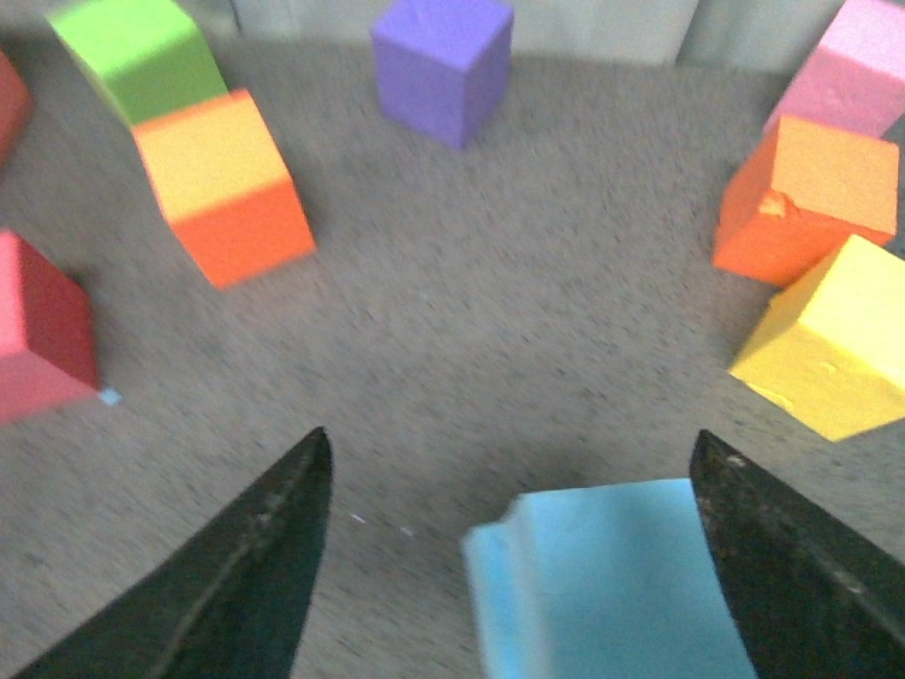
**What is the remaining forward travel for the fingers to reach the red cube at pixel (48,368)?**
Looks like 129 millimeters.

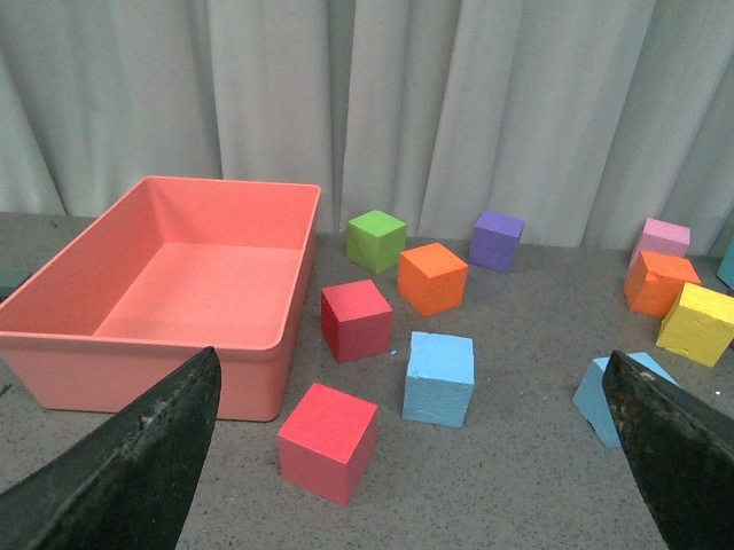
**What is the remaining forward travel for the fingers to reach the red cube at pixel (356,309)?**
Looks like 320 millimeters.

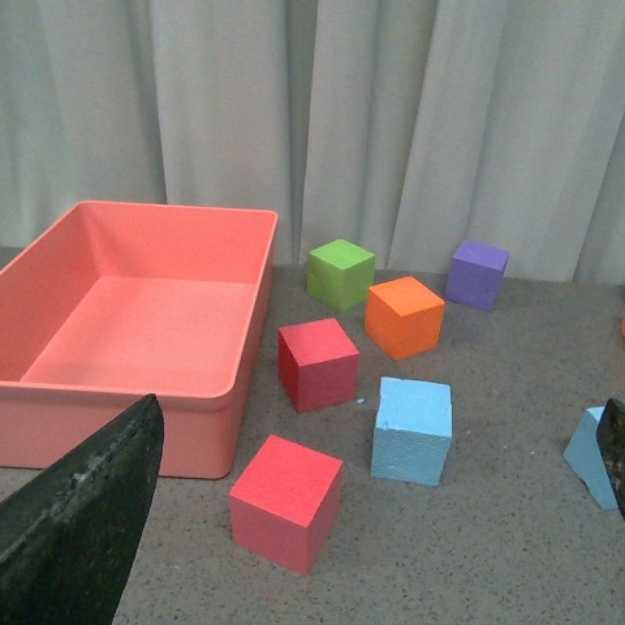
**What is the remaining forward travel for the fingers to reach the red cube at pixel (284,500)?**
Looks like 162 millimeters.

